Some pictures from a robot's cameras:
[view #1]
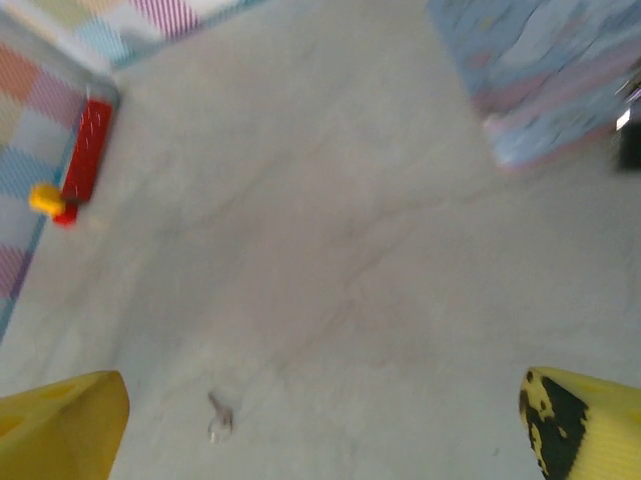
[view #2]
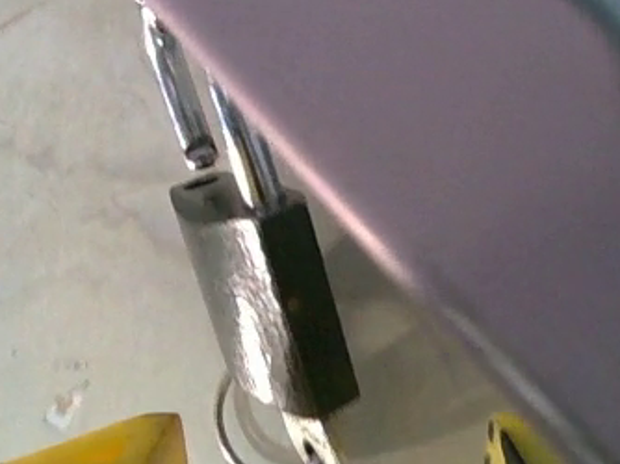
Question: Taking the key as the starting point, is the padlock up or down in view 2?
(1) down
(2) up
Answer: (2) up

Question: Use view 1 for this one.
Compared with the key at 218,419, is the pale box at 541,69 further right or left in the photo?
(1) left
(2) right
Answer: (2) right

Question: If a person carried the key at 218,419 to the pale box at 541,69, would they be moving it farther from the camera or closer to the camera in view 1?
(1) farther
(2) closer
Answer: (2) closer

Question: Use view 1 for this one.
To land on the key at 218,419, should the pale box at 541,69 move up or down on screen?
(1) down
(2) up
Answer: (1) down

